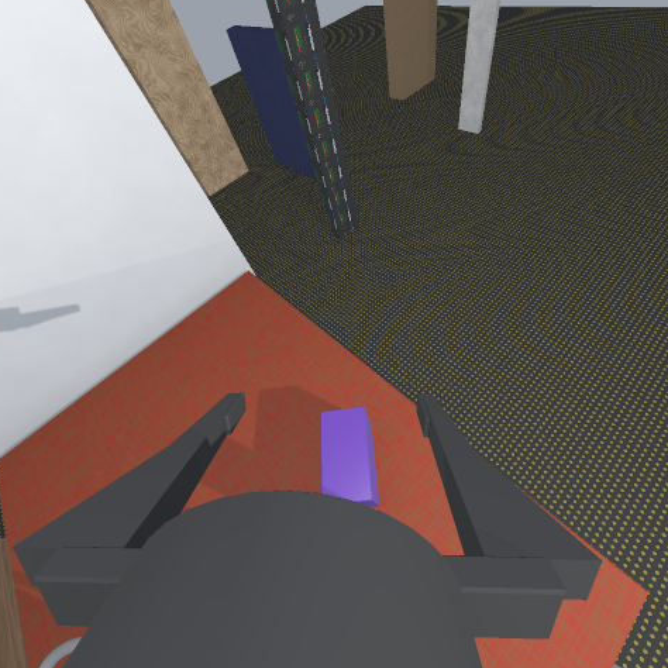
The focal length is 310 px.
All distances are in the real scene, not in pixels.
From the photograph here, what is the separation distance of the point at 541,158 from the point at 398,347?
5.009 ft

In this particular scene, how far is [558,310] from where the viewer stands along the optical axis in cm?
122.3

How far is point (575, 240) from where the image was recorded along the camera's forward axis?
1.395 metres

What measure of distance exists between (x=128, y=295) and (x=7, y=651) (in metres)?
0.570

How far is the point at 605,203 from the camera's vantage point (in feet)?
4.836

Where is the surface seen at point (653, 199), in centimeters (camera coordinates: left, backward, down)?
(-155.9, -142.1, -65.1)

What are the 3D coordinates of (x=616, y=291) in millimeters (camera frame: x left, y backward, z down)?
(-1168, -1210, -173)

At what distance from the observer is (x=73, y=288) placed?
48.4 cm

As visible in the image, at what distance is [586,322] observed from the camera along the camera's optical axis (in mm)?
1169

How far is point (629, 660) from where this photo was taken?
0.698 m

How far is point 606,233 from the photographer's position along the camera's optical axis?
1.376 metres

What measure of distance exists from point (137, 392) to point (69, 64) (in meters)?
0.438

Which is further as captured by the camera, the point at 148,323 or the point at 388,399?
the point at 148,323

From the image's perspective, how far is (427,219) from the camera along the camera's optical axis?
1.700 m

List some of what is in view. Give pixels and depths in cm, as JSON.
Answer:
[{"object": "block", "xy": [348, 457], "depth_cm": 33.5}]

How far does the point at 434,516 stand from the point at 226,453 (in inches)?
11.25
